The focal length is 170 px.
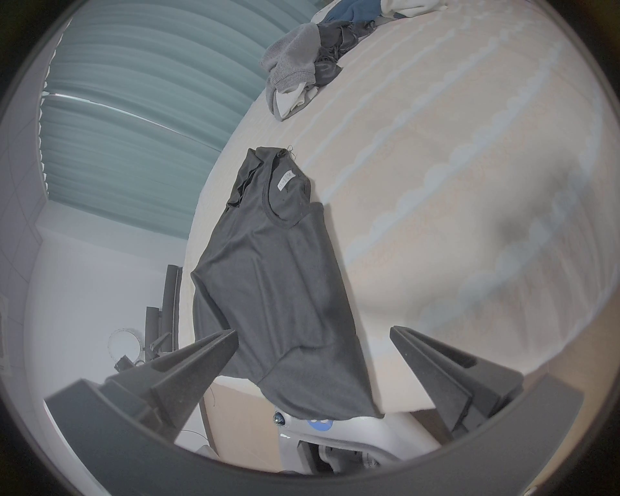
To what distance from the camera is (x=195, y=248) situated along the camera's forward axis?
748 mm

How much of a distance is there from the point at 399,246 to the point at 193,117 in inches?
70.72

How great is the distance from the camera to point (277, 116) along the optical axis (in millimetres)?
330

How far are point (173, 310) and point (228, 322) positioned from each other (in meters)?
2.265

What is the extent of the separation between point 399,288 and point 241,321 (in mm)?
235

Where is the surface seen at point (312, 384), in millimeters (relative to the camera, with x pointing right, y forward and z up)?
(3, 123, -122)

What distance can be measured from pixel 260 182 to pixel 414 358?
1.105 ft

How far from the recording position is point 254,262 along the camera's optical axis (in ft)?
0.818

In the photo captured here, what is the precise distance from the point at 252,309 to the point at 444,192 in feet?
0.837

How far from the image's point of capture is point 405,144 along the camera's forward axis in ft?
0.400

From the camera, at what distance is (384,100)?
145 mm

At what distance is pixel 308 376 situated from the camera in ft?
0.420

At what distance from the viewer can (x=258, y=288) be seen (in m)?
0.227

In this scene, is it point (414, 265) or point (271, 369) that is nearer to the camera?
point (414, 265)

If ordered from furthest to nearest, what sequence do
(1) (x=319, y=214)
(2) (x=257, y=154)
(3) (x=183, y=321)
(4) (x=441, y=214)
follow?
1. (3) (x=183, y=321)
2. (2) (x=257, y=154)
3. (1) (x=319, y=214)
4. (4) (x=441, y=214)

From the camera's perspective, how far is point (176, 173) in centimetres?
139.0

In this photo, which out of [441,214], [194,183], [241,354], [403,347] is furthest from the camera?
[194,183]

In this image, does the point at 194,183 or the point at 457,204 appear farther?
the point at 194,183

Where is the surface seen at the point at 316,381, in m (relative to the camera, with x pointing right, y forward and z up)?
(0.006, 0.121, -0.116)

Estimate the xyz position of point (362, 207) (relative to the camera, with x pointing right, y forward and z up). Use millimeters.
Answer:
(47, 143, 36)

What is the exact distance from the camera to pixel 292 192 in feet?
0.701

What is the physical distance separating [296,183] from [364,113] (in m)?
0.124
